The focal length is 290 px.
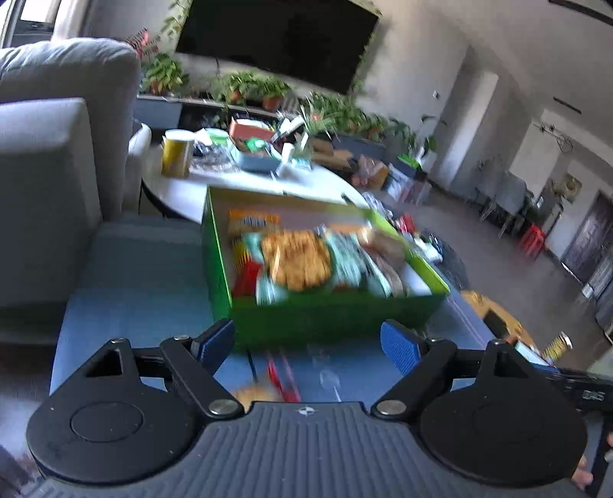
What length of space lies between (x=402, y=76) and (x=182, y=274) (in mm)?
3150

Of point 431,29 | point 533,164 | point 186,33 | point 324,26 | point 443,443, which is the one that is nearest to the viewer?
point 443,443

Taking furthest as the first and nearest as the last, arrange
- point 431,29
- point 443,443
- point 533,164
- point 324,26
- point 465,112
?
point 533,164 → point 465,112 → point 431,29 → point 324,26 → point 443,443

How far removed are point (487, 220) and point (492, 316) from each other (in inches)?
157.81

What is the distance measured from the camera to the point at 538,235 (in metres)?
3.399

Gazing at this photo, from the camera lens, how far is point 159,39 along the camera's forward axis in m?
1.456

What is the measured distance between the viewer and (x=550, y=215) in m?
3.819

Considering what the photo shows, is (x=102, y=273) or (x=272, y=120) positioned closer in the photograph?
(x=102, y=273)

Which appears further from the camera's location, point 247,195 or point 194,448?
point 247,195

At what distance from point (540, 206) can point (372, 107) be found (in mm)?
3517

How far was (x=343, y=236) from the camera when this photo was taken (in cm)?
30.0

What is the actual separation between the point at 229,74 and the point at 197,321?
222.5 cm

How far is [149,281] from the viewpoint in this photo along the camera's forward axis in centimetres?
27.5

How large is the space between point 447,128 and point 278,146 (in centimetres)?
344.3

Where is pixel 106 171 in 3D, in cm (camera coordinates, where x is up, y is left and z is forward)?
(12.0, 28.6, 32.3)

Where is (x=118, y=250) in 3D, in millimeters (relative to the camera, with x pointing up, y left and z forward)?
(5, 225, 290)

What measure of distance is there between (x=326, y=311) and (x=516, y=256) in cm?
387.9

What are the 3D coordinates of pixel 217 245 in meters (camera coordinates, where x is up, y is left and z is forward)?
(0.009, 0.083, 0.259)

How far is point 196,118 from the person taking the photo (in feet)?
6.195

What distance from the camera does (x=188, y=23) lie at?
1.465 metres

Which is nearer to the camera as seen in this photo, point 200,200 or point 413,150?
point 200,200

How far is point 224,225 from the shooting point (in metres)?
0.356

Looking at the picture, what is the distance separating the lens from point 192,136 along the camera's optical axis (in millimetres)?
676
